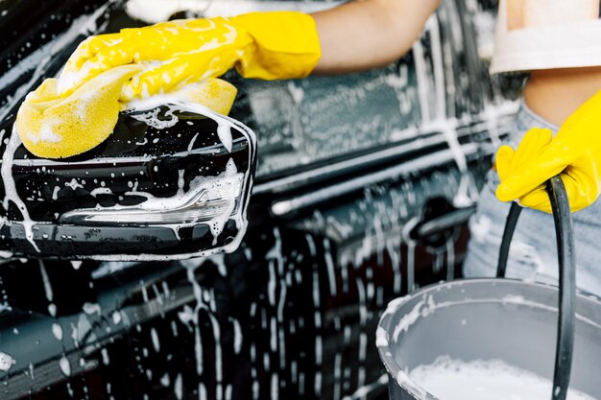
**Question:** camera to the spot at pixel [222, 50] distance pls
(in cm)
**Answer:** 98.3 cm

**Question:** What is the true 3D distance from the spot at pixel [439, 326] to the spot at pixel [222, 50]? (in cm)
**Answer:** 37.7 cm

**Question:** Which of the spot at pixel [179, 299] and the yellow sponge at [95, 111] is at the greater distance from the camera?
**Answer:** the spot at pixel [179, 299]

